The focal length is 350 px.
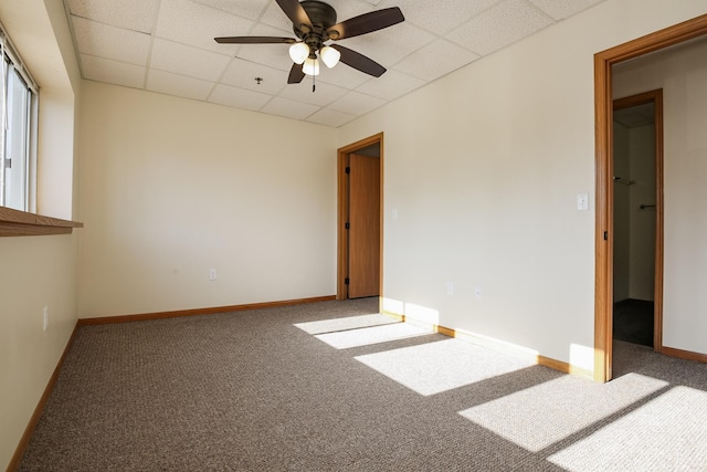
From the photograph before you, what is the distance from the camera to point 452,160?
334 centimetres

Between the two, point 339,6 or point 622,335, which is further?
point 622,335

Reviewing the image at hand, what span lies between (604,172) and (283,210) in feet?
11.5

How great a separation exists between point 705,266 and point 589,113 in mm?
1621

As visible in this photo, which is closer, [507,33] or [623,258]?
[507,33]

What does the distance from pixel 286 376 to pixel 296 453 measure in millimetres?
839

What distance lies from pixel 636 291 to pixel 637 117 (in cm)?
240

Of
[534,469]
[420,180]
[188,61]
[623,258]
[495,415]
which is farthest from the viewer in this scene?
[623,258]

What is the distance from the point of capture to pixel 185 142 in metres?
4.02

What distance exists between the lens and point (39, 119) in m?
2.69

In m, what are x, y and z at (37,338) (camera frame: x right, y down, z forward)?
(-1.58, 0.51, 1.75)

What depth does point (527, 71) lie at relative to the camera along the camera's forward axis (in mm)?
2736

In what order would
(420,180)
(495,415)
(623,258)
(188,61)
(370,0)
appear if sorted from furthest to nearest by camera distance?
1. (623,258)
2. (420,180)
3. (188,61)
4. (370,0)
5. (495,415)

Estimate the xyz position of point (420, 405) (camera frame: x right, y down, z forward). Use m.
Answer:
(0.37, 0.94, 1.96)

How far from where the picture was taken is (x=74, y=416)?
1.80 meters

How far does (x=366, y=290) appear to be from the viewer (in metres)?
5.32

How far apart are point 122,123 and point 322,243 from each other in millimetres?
2708

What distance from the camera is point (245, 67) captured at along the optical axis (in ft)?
10.6

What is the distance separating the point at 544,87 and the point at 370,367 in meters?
2.43

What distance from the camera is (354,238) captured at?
518 centimetres

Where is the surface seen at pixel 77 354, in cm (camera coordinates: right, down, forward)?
(-211, 90, 269)

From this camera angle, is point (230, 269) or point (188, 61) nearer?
point (188, 61)

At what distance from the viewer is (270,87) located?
370cm
